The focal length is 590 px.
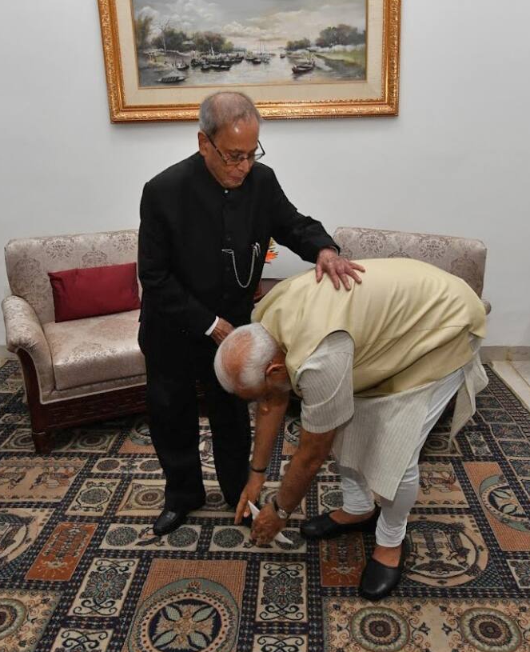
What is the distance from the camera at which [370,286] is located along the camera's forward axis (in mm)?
1555

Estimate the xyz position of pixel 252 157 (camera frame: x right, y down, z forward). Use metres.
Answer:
(-0.04, -0.49, 1.73)

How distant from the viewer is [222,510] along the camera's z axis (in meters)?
2.35

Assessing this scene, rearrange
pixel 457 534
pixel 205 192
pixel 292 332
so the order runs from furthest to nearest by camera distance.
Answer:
1. pixel 457 534
2. pixel 205 192
3. pixel 292 332

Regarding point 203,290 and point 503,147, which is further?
point 503,147

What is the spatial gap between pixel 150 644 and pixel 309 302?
1.13m

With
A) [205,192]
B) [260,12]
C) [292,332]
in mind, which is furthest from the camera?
[260,12]

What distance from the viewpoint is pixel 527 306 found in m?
3.70

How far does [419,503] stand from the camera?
2.37 metres

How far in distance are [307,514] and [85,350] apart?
1.31 metres

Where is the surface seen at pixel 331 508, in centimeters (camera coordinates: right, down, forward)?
(26, 72, 235)

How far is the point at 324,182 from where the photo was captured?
3562mm

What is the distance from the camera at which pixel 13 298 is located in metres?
3.19

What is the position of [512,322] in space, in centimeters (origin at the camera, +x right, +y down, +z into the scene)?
(156, -3, 373)

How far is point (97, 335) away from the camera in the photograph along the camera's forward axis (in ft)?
9.87

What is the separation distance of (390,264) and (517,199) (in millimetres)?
2233

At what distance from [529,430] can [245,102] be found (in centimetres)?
216

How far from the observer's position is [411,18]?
10.6 ft

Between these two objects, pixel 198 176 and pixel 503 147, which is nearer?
pixel 198 176

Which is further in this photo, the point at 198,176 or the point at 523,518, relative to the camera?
the point at 523,518

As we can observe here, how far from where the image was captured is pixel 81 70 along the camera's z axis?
3408 millimetres

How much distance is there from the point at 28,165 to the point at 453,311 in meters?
2.91

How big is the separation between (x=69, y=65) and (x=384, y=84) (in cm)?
180
